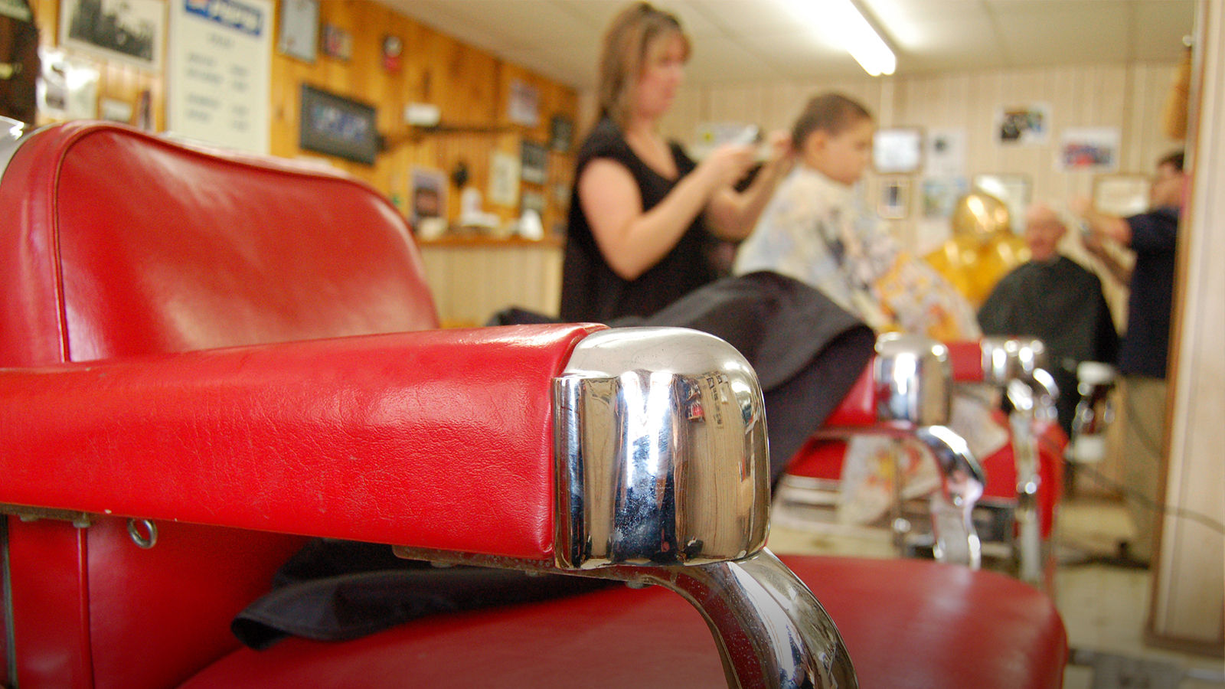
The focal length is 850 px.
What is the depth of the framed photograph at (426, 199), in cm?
545.7
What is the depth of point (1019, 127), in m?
6.102
